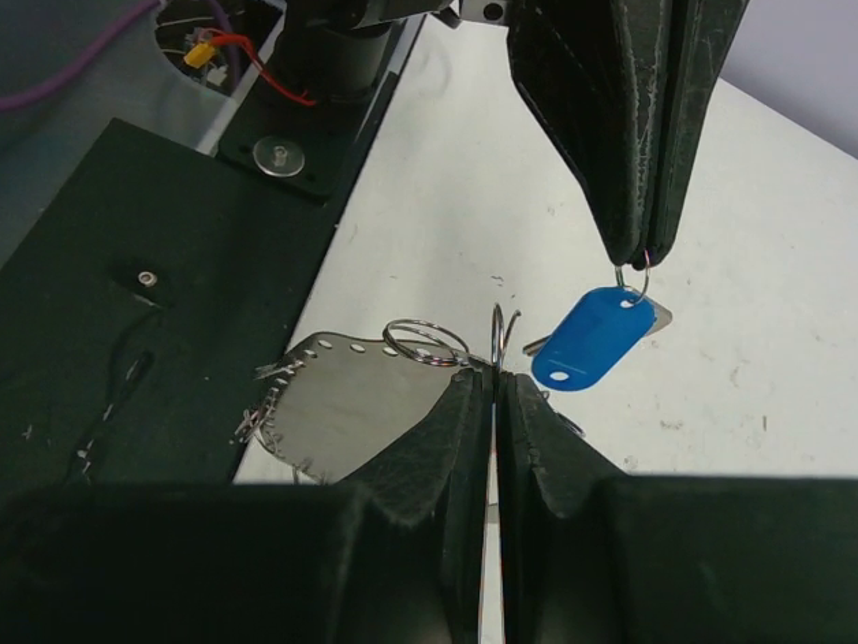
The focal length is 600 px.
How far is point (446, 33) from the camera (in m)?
0.482
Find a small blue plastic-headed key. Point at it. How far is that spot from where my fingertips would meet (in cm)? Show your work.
Where the fingertips would meet: pixel (493, 387), depth ~ 14.9 cm
Small blue plastic-headed key: pixel (608, 322), depth ~ 15.9 cm
Forward = object depth - fingertip depth = 15.9 - 14.9 = 1.0 cm
Right of the fingertips ~ 3.0 cm
Down from the fingertips ~ -1.6 cm
Total distance = sqrt(forward**2 + right**2 + down**2) = sqrt(1.0**2 + 3.0**2 + (-1.6)**2) = 3.5 cm
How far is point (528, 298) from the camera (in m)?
0.405
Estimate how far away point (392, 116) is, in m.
0.421
